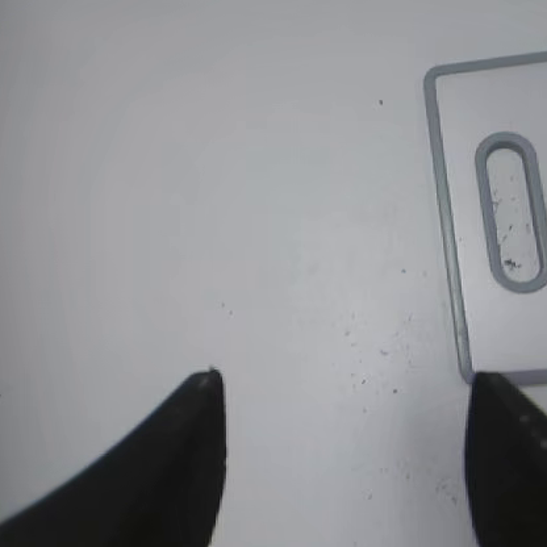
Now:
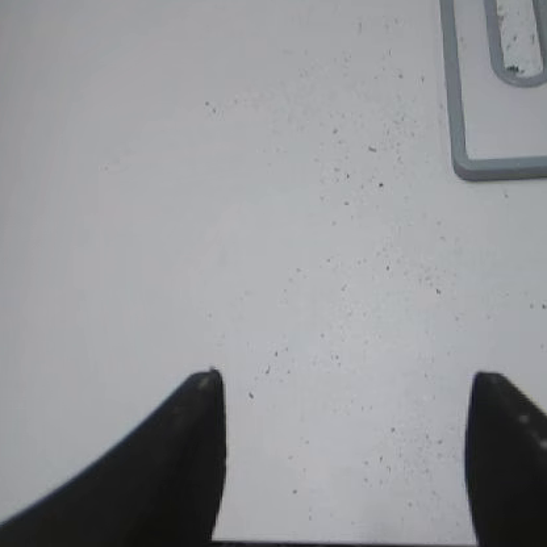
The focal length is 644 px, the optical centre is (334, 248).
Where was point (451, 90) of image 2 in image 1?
[454, 291]
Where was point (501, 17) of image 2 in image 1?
[496, 204]
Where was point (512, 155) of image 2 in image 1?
[511, 366]
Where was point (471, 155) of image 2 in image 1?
[474, 366]
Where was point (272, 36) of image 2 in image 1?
[281, 224]
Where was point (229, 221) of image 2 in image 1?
[260, 429]
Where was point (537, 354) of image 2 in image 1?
out of view
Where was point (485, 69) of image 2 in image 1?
[485, 269]
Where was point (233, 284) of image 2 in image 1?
[271, 494]
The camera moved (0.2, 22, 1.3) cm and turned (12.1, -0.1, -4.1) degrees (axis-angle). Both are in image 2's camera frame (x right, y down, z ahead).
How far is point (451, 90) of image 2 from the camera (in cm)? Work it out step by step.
Match in image 1: (454, 291)
Lens distortion: small
Without the rotation = (454, 291) rotated by (-12.1, 0.1, 4.1) degrees = (451, 441)
Shift in y = 441 - 90 = 351 px
Pixels from centre = 441 - 248 = 193 px
Depth = (focal length * move down - pixels from centre * move ahead) / shift = (644 * 22 - 193 * 1.3) / 351 = (14168 - 250.9) / 351 = 13917.1 / 351 = 39.6 cm
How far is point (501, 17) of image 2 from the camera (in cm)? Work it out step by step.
Match in image 1: (496, 204)
Lens distortion: small
Without the rotation = (496, 204) rotated by (-12.1, 0.1, 4.1) degrees = (497, 353)
Shift in y = 353 - 17 = 336 px
Pixels from centre = 353 - 248 = 105 px
Depth = (focal length * move down - pixels from centre * move ahead) / shift = (644 * 22 - 105 * 1.3) / 336 = (14168 - 136.5) / 336 = 14031.5 / 336 = 41.8 cm
